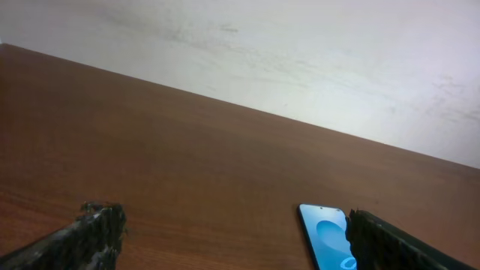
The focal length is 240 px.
end effector tip to the phone @ 322,218 distance (millimetres) = 288
